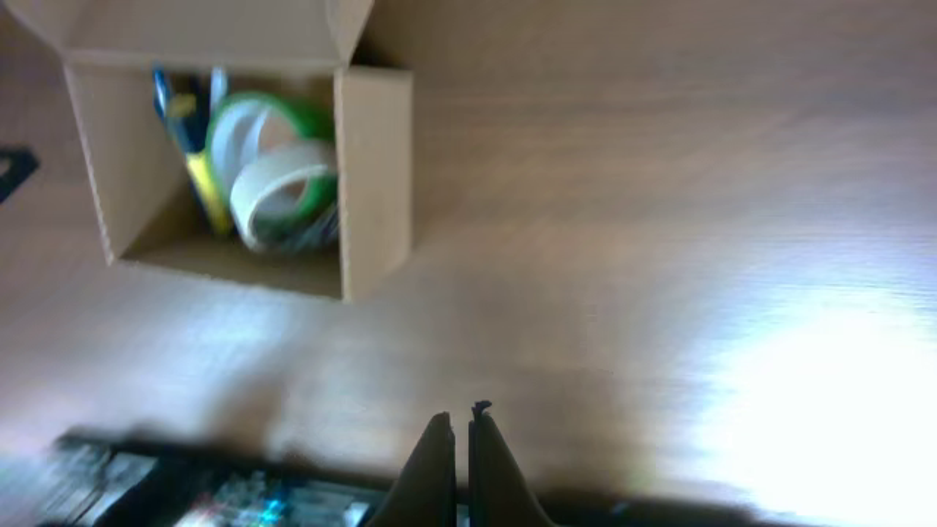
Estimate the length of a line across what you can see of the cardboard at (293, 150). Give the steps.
Actual span ≈ 21.1 cm
Edge pixels: (84, 150), (410, 150)
Span in the image = 410 − 84 = 326 px
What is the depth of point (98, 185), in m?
0.315
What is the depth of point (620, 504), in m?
0.407
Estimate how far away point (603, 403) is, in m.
0.378
